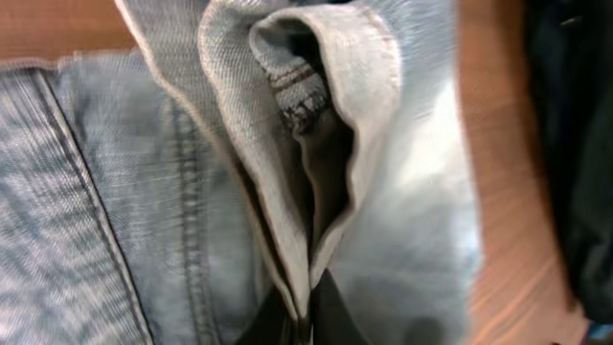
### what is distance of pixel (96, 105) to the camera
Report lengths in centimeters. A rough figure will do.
around 11 cm

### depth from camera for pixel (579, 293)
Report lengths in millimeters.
around 470 mm

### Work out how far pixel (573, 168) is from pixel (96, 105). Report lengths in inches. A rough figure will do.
around 20 in

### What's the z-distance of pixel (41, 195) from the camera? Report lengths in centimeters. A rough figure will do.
around 10 cm

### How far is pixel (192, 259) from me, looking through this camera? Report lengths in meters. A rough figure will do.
around 0.14 m

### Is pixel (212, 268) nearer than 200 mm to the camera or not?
yes

